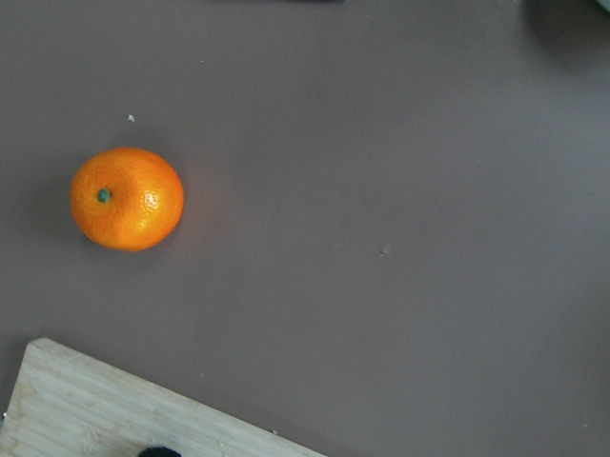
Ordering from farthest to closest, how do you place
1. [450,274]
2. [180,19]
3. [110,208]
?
[180,19] > [450,274] > [110,208]

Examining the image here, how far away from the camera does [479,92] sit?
1.014 feet

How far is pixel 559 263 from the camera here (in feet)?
0.98

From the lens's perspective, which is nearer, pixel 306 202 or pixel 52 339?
pixel 306 202

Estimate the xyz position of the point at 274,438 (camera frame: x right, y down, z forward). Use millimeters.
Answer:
(-22, 149, 311)

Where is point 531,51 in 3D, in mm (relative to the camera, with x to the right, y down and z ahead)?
(156, -122, 305)

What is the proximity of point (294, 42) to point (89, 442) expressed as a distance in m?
0.33

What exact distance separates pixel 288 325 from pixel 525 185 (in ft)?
0.64

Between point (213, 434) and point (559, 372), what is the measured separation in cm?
24.1

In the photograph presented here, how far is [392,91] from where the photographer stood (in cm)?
31.8

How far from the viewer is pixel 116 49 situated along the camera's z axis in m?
0.35

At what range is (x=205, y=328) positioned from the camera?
333mm

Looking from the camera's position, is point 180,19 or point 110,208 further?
point 180,19

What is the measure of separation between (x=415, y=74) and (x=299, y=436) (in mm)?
275

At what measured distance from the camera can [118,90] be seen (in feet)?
1.14

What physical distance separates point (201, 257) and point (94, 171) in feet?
0.31

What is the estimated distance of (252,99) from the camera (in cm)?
33.2

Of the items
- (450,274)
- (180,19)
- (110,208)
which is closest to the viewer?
(110,208)

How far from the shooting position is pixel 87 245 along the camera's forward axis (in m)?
0.35

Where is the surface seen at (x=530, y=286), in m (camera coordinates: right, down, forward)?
(0.154, 0.041, 0.302)

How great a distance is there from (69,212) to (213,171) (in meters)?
0.12

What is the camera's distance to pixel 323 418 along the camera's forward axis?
1.046 ft
